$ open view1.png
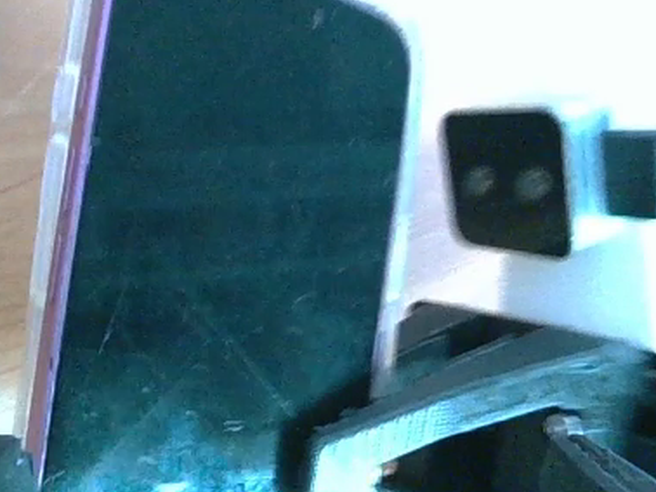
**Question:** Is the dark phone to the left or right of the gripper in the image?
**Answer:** left

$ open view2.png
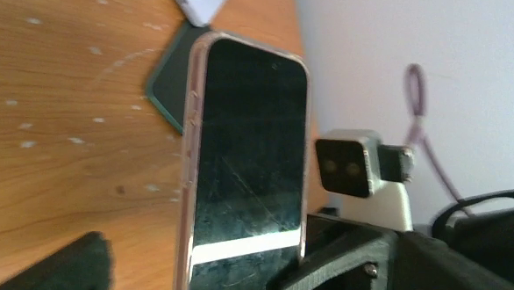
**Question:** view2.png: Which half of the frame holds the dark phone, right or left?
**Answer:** left

